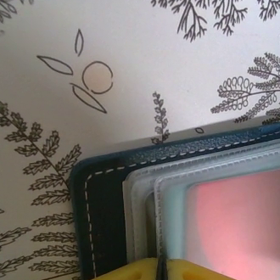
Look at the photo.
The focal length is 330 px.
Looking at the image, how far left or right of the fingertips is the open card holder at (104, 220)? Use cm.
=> left: 1.5
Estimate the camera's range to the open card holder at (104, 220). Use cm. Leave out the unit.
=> 8.2
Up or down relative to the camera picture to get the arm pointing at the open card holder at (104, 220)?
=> up
